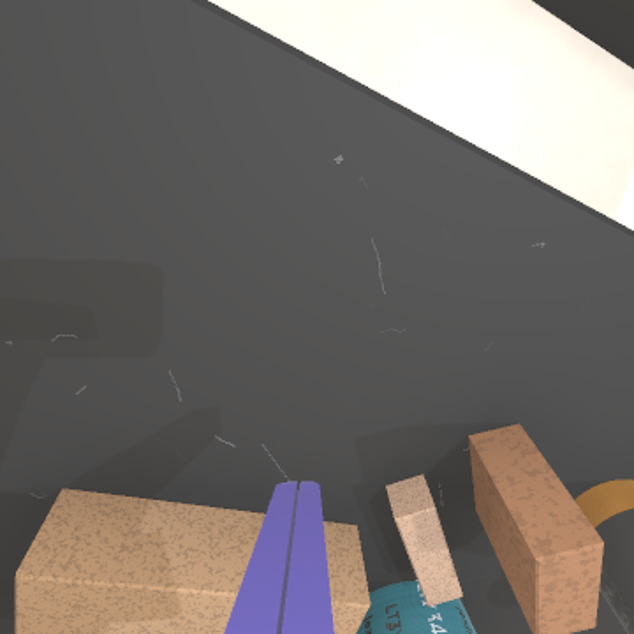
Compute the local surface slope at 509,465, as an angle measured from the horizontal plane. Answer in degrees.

90

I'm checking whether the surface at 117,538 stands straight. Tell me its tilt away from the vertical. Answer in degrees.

0

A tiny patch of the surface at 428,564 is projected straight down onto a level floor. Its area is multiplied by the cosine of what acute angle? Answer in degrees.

0

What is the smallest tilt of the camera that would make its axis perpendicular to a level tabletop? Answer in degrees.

26

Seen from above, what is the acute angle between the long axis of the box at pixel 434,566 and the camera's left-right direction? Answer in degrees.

71

